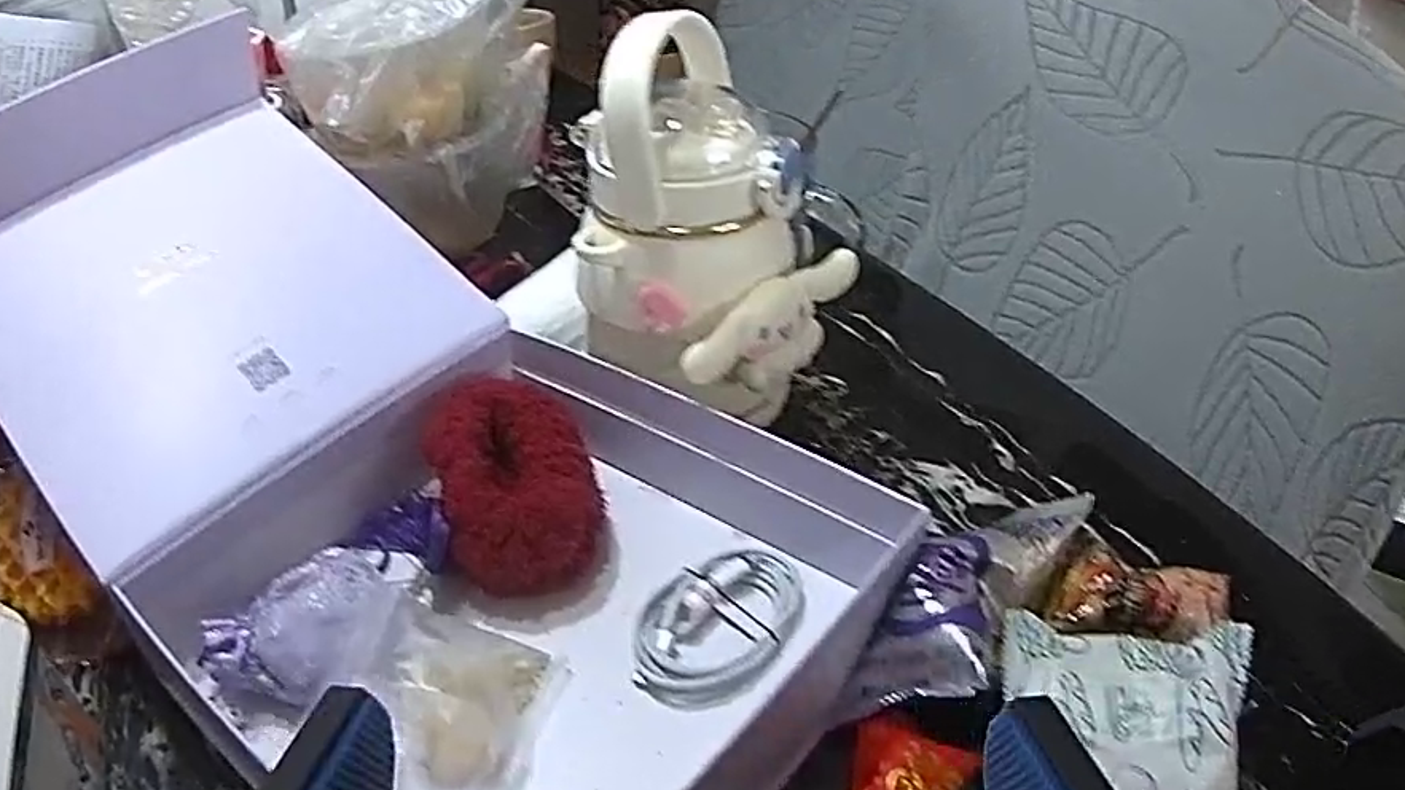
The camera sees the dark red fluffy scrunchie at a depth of 0.397 m.
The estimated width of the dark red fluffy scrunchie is 0.061 m.
